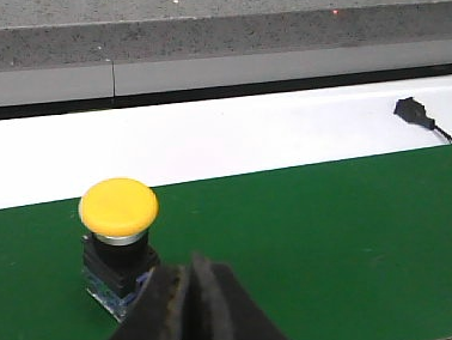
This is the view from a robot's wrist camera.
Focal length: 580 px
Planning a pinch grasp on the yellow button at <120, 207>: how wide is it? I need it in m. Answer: 0.037 m.
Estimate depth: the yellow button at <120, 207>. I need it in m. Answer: 0.276 m.
